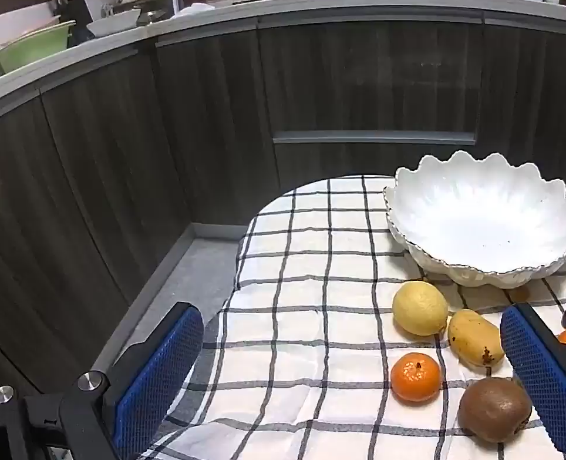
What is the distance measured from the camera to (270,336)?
1.298 ft

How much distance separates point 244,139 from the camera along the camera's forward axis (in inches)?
42.83

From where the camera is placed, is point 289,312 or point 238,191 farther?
point 238,191

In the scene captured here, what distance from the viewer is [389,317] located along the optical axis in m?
0.390

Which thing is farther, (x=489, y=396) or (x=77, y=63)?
(x=77, y=63)

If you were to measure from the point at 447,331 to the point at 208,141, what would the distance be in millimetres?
964

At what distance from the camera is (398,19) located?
75.2 centimetres

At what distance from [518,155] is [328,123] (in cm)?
56.3

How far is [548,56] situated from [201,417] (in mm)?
1046

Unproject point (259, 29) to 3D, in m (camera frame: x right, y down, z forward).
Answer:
(-0.084, -0.534, 0.870)

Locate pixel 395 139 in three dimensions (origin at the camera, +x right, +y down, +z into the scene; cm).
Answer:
(30.9, -25.2, 94.7)

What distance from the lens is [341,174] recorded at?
1.066 m

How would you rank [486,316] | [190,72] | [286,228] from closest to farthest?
[486,316] → [286,228] → [190,72]

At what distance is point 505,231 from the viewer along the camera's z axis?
45.2 cm

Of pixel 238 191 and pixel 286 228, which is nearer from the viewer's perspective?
pixel 286 228

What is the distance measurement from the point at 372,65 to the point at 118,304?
3.209 feet

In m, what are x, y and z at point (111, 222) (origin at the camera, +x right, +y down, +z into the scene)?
(-0.493, -0.012, 0.952)

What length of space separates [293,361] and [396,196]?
0.274 m

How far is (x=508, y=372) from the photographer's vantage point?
292mm

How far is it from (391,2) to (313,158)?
50.4 centimetres

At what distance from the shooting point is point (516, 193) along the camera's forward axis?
48.6cm

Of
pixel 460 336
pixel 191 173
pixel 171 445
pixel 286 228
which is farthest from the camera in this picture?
pixel 191 173

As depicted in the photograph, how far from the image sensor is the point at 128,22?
0.965 meters
